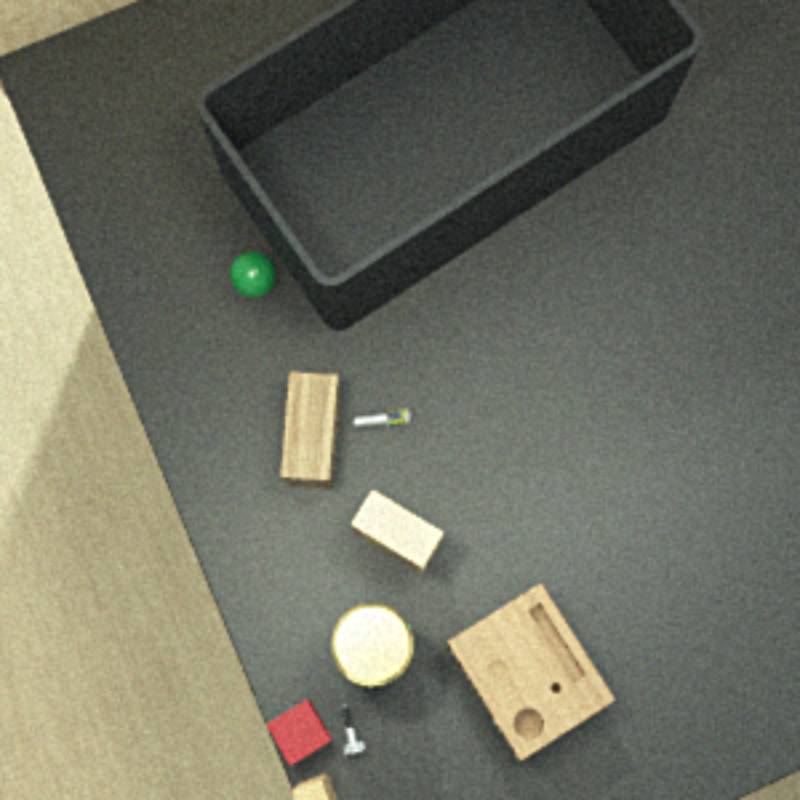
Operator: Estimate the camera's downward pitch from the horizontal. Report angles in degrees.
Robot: 78
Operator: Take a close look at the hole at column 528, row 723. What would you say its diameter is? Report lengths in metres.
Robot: 0.03
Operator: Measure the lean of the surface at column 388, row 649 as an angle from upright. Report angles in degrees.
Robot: 90
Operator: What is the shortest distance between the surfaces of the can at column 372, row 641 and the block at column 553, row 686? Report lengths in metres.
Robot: 0.03
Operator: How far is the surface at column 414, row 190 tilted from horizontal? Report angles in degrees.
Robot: 0
